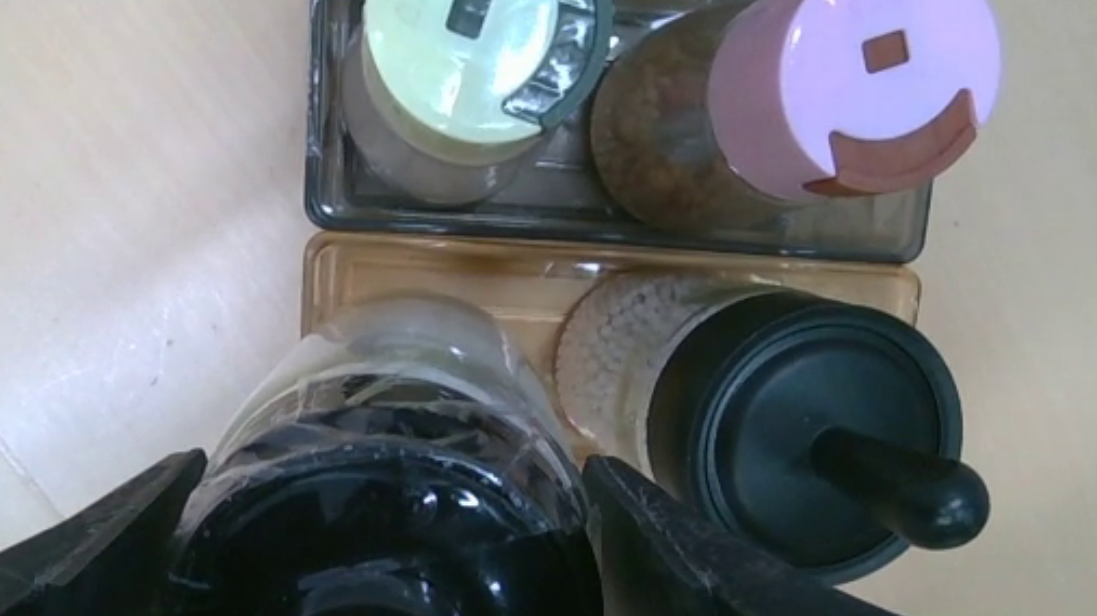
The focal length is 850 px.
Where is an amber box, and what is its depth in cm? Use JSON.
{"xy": [384, 260], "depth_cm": 21.2}
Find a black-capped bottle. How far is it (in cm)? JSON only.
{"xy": [384, 604], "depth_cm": 9.1}
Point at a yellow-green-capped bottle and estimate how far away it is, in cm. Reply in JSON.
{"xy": [479, 9], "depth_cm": 15.6}
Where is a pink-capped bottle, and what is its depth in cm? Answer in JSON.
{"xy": [857, 63], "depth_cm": 16.3}
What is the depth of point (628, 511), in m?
0.11
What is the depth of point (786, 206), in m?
0.20
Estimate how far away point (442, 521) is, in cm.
9.6
